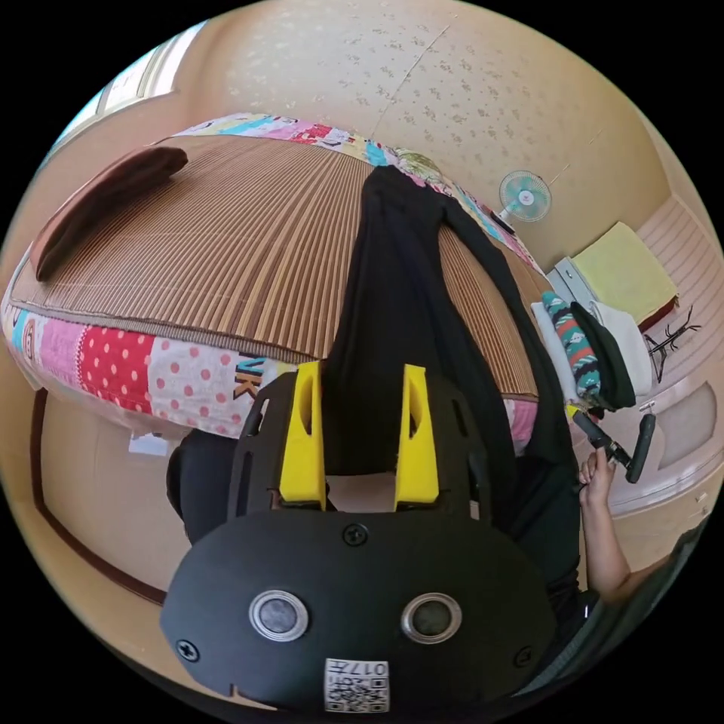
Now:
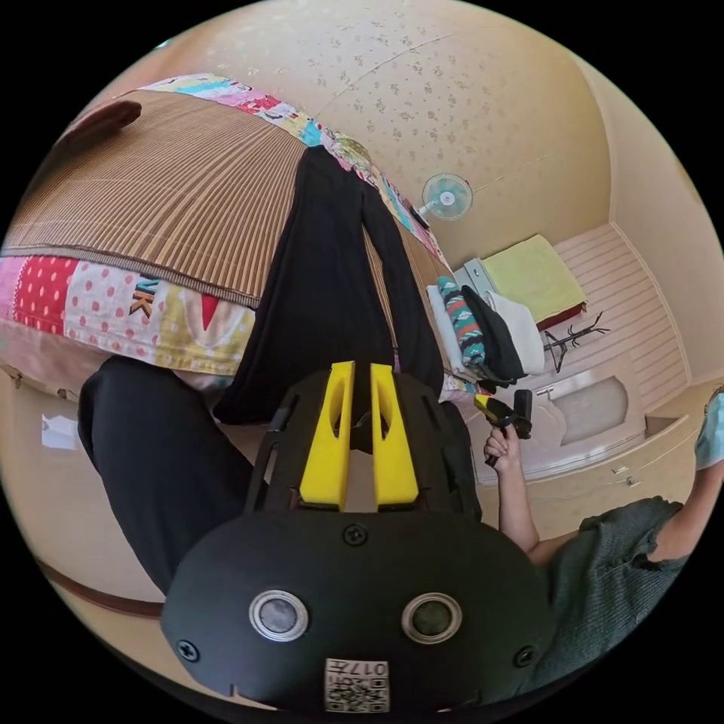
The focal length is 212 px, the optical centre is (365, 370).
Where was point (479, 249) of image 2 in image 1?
[567, 247]
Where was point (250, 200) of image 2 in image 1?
[345, 239]
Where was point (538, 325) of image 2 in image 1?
[640, 330]
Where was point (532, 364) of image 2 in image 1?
[642, 383]
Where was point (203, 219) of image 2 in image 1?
[299, 271]
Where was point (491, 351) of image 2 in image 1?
[606, 379]
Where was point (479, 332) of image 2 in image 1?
[593, 358]
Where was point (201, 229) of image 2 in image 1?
[300, 284]
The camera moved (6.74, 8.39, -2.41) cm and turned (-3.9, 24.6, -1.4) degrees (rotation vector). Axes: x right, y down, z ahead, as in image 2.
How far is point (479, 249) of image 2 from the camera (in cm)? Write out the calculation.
In image 1: (567, 247)
Lens distortion: too large to triangulate
Depth ~ 249.1 cm
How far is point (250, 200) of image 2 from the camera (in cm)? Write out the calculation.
In image 1: (345, 239)
Lens distortion: too large to triangulate
Depth ~ 33.5 cm
